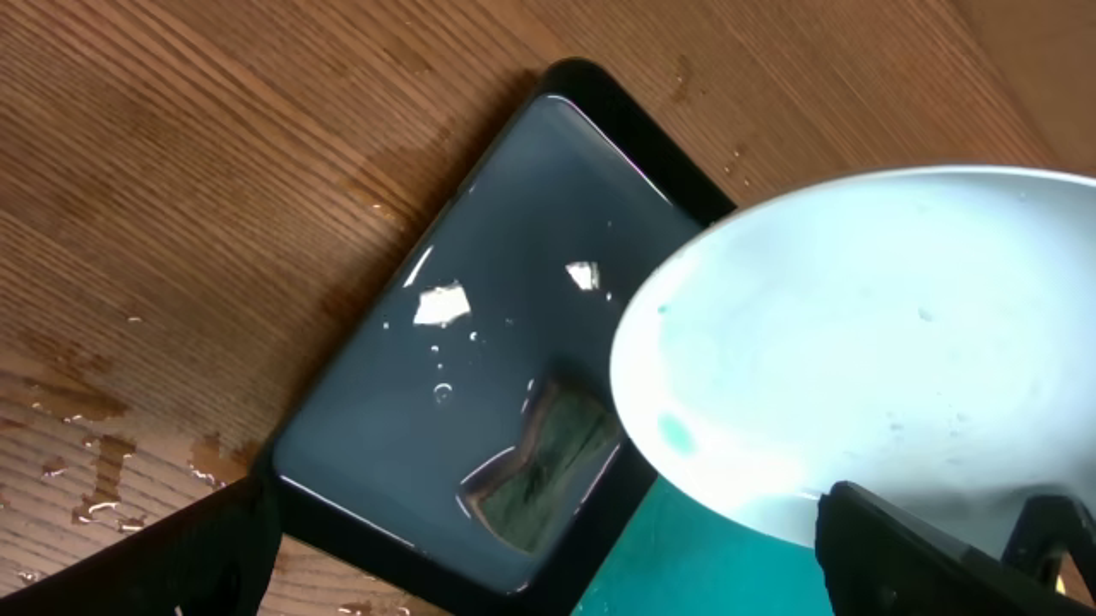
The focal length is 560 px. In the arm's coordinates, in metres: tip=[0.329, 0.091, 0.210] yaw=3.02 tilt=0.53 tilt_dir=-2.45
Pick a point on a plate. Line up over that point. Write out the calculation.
Plate: at (889, 325)
Spot straight below the gripper: (399, 341)
Error right in the image: about 0.129 m
Error up in the image: about 0.023 m
Image right, in the arm's axes = (cos(yaw), sin(yaw)) = (cos(3.02), sin(3.02)) = (-0.993, 0.121)
Image up, in the arm's axes = (-sin(yaw), cos(yaw)) = (-0.121, -0.993)
Move = error right * image right + error up * image up = 0.129 * (-0.993, 0.121) + 0.023 * (-0.121, -0.993) = (-0.131, -0.007) m
New position = tip + move = (0.329, 0.091) + (-0.131, -0.007) = (0.198, 0.084) m
Distance to move = sqrt((-0.131)^2 + (-0.007)^2) = 0.131 m
Lined up to begin with (within 0.02 m)? 0.131 >= 0.02, so no
